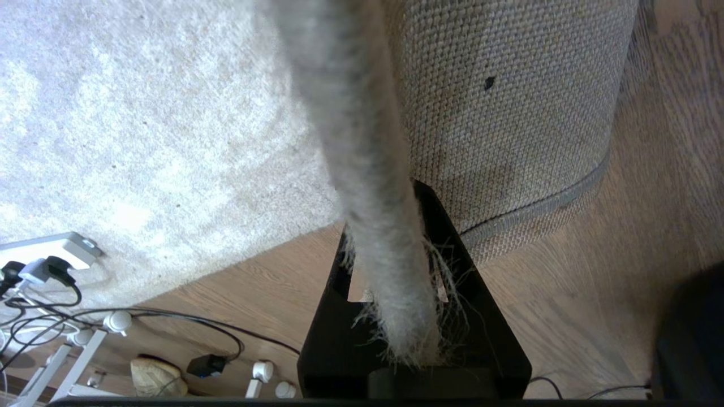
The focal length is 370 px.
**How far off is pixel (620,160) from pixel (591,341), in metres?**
0.387 m.

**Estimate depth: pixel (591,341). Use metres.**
0.594 m.

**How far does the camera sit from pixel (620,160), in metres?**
0.342 m.

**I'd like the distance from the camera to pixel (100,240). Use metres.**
0.547 m.

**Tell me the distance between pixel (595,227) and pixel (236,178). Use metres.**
0.409 m.

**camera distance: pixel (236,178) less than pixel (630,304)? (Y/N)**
Y.

